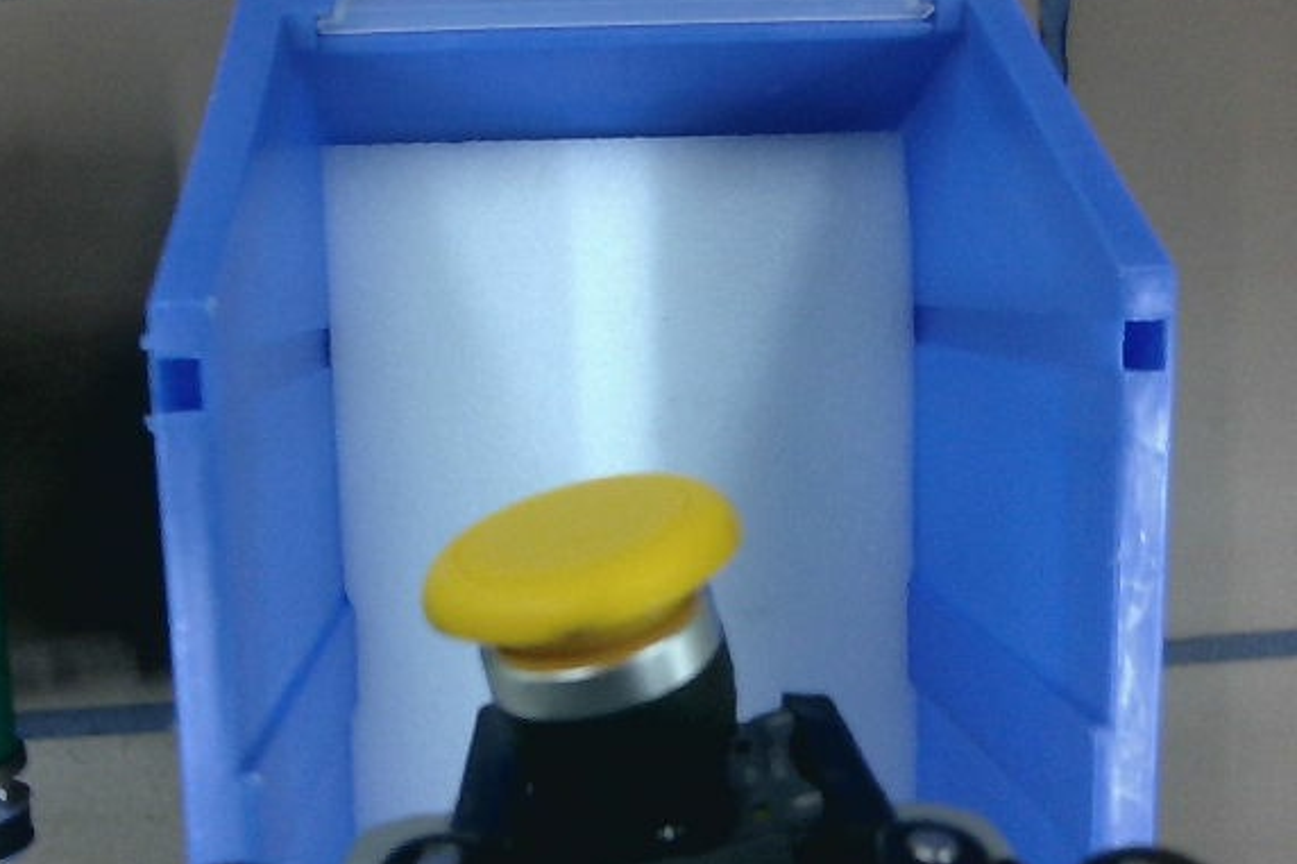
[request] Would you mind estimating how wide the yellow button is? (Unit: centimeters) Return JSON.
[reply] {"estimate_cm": 4.4}
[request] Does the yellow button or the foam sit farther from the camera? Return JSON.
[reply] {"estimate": "foam"}
